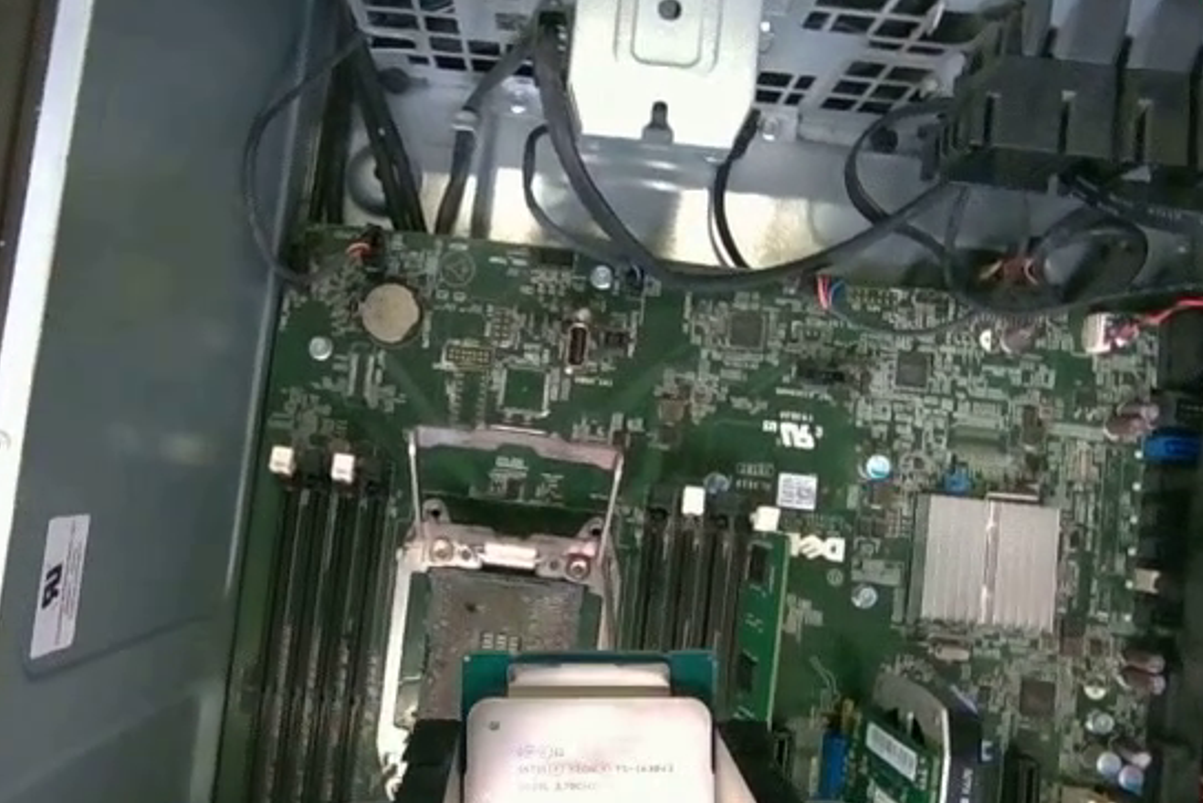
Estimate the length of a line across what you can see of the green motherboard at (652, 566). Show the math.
True size ≈ 30.2 cm
Edges: (247, 527), (1130, 613)
Size in the image = √((1130 - 247)² + (613 - 527)²) = 887 px
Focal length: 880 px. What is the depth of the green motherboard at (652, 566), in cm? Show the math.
Depth = focal length · true size / size in the image = 880 · 30.2 / 887 = 30.0 cm
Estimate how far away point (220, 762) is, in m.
0.296
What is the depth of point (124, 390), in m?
0.212
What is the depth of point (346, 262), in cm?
30.8
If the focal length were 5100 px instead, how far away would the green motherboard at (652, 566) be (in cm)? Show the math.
Depth = focal length · true size / size in the image = 5100 · 30.2 / 887 = 173.6 cm
